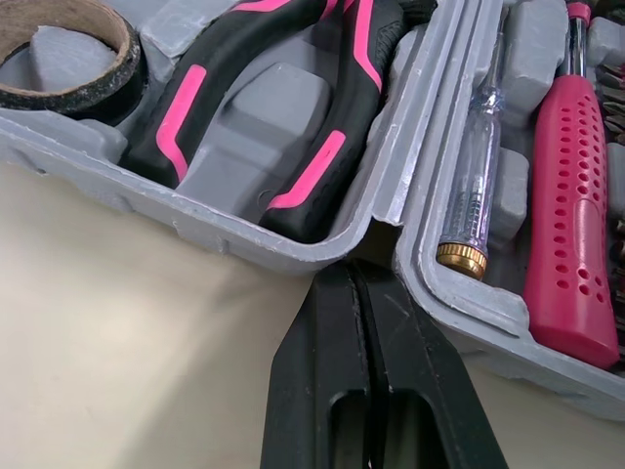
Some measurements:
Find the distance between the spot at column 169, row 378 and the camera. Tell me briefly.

That's 0.086 m.

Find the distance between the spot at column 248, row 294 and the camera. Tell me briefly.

That's 0.095 m.

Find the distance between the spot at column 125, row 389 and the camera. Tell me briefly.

That's 0.084 m.

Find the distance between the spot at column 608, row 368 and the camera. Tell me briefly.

That's 0.087 m.

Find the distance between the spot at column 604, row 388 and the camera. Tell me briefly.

That's 0.078 m.

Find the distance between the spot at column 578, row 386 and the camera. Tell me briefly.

That's 0.081 m.

